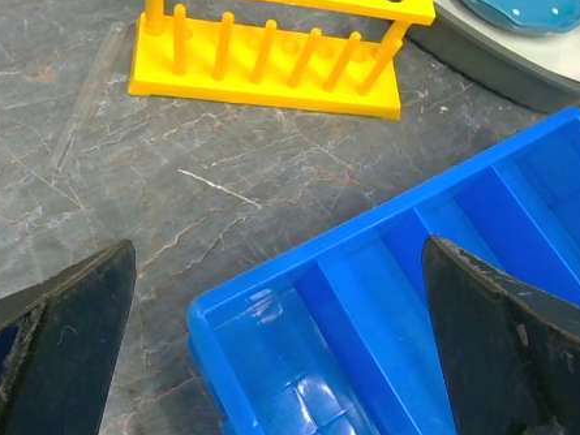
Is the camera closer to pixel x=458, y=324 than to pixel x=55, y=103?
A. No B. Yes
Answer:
B.
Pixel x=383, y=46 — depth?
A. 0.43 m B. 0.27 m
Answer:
A.
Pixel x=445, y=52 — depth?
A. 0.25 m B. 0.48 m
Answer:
B.
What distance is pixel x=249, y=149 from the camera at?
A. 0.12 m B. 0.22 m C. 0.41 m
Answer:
C.
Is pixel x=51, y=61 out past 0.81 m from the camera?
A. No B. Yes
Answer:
A.
